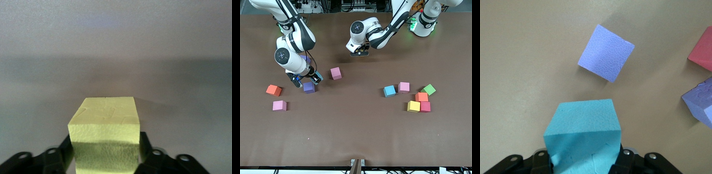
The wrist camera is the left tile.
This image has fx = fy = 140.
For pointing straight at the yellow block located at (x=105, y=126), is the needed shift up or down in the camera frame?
Up.
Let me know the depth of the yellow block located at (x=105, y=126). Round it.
11 centimeters.
